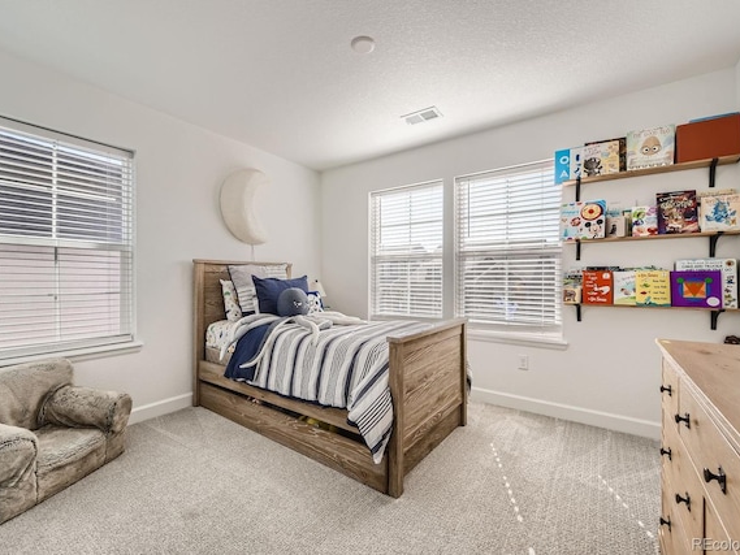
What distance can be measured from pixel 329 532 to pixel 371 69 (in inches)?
101

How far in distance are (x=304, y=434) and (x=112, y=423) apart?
1123 mm

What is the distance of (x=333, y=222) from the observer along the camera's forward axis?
4.22m

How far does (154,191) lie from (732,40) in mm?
3916

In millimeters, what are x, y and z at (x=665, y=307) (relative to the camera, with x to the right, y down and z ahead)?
(1961, 199, 2367)

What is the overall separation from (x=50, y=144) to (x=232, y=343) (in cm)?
183

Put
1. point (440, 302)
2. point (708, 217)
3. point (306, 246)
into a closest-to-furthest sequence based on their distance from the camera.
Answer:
point (708, 217)
point (440, 302)
point (306, 246)

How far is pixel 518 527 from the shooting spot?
158 cm

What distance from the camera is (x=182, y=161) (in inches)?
116

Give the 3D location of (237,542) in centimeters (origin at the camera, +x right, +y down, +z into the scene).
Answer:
(-57, 114, 146)

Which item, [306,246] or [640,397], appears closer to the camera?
[640,397]

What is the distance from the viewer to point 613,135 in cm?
261

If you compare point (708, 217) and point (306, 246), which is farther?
point (306, 246)

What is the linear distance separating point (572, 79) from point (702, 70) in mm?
782

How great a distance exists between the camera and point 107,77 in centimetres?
228

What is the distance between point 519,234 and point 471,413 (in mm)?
1582

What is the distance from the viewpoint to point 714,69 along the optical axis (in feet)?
7.48

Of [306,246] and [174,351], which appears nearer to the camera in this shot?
[174,351]

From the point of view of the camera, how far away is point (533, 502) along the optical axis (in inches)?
69.1

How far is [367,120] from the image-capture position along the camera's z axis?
2.91 metres

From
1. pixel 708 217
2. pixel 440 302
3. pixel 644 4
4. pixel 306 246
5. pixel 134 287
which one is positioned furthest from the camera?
pixel 306 246

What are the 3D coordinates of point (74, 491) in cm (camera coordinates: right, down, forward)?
(-154, 112, 175)

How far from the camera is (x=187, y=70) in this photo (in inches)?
86.9
